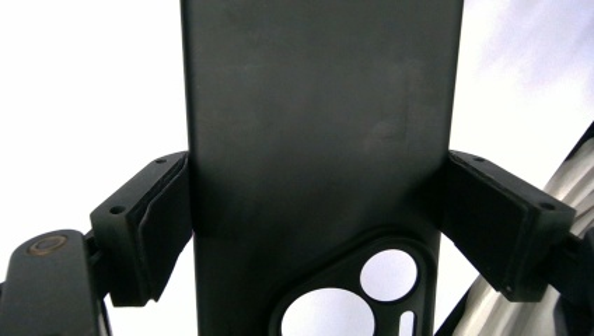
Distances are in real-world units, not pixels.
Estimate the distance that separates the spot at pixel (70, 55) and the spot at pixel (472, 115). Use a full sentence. The vector from the spot at pixel (70, 55) to the spot at pixel (472, 115) has a length of 25.4 centimeters.
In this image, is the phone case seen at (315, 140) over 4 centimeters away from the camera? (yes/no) yes
